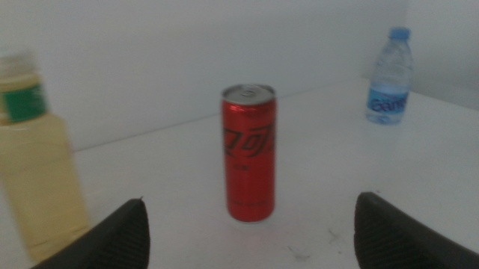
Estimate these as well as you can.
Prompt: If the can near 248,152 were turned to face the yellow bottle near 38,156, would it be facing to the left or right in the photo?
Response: left

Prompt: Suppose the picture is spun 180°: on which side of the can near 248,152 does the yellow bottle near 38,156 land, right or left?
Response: right

